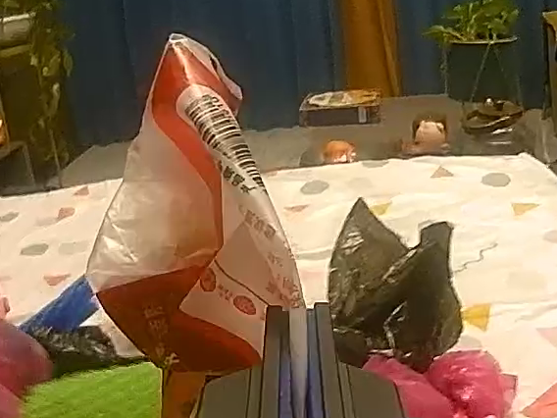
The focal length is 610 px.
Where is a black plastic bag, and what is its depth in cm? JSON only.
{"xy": [394, 297], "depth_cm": 27.5}
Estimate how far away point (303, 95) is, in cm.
340.3
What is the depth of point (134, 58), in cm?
338.3
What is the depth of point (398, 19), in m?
3.238
